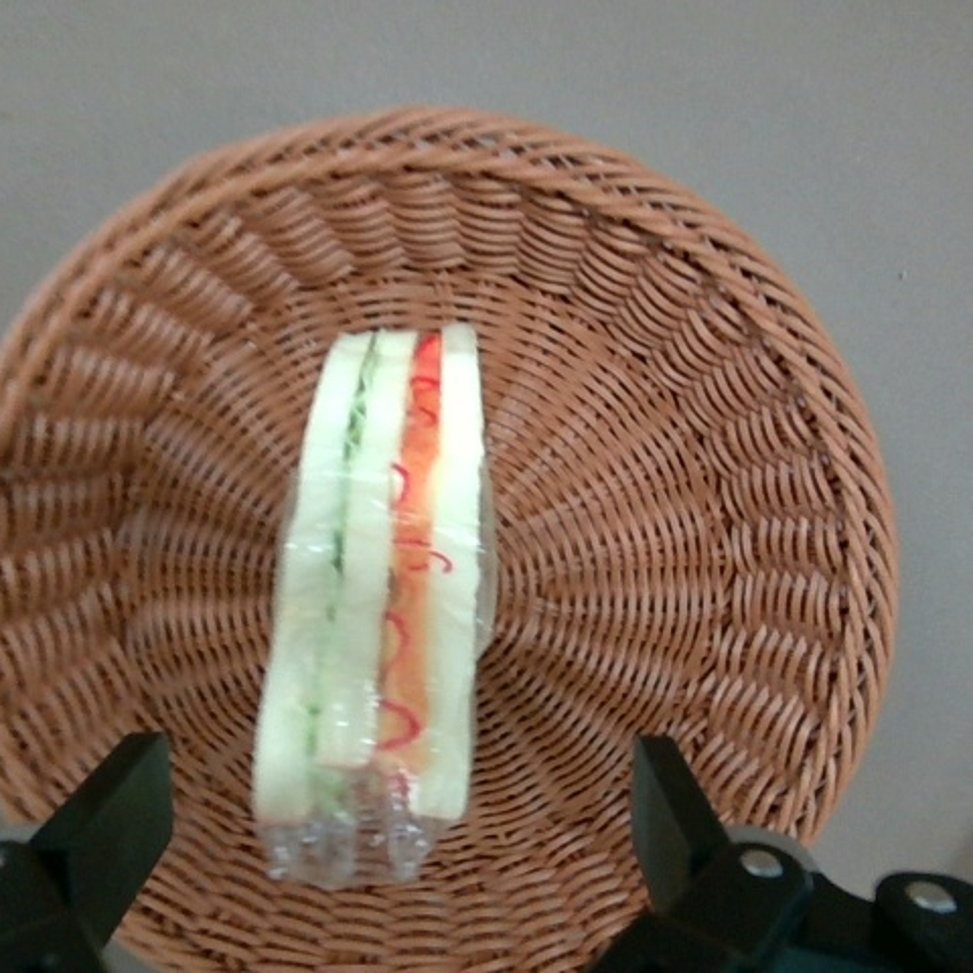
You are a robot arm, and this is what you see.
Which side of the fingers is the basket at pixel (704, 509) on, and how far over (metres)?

0.099 metres right.

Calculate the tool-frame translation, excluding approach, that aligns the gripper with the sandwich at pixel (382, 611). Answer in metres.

0.007 metres left; 0.023 metres up.

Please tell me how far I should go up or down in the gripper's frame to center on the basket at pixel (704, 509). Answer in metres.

0.027 metres up.

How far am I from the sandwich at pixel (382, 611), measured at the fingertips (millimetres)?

32 millimetres.

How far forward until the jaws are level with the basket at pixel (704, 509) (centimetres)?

12.5 centimetres.

